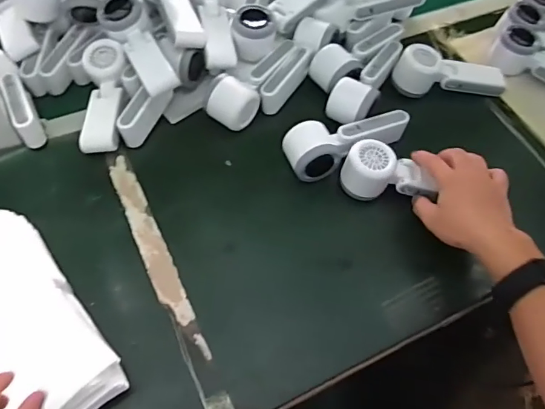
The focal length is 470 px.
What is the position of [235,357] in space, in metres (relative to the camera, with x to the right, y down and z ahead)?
(-0.037, 0.153, 0.470)

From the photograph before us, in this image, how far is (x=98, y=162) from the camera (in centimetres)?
57.7

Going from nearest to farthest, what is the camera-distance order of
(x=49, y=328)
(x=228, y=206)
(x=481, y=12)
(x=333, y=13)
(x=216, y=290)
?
(x=49, y=328), (x=216, y=290), (x=228, y=206), (x=333, y=13), (x=481, y=12)

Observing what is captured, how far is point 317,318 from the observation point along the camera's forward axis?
50.3 centimetres

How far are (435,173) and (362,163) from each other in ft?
0.27

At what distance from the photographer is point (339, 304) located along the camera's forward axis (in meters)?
0.51

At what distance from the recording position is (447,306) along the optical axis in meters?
0.51

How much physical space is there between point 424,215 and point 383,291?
0.10 metres

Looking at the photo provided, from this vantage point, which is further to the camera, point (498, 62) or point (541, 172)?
point (498, 62)

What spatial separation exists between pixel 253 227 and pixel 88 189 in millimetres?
200

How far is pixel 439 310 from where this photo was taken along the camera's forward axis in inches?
19.86

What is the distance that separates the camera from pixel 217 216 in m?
0.55

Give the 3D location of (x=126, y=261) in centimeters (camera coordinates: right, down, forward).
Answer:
(-15.9, 6.1, 51.2)

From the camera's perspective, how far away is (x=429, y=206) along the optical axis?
516 mm

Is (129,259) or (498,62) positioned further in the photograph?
(498,62)

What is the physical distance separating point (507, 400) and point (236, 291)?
16.50 inches

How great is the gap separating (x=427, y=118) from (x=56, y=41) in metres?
0.54

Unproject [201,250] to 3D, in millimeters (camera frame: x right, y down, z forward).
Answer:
(-79, 52, 524)

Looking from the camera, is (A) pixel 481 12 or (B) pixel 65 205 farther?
(A) pixel 481 12

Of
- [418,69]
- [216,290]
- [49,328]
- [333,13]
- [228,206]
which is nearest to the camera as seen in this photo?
[49,328]

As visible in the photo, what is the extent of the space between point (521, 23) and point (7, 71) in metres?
0.71

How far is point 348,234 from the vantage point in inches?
21.26

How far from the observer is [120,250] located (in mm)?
518
